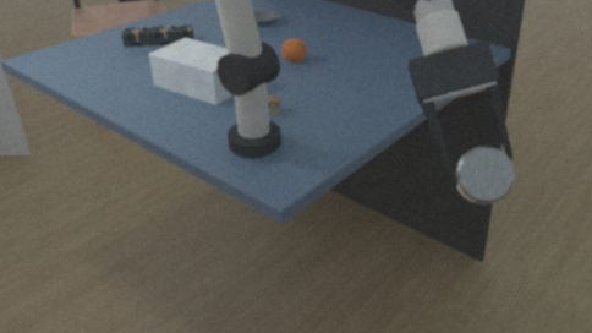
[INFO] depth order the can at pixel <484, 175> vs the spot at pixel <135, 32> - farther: spot at pixel <135, 32>
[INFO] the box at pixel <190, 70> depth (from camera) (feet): 4
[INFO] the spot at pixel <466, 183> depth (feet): 3
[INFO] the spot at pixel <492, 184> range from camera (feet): 3
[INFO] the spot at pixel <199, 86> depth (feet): 4
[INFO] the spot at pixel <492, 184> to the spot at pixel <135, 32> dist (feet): 4
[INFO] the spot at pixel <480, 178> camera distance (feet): 3
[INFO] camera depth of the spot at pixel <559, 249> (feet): 7
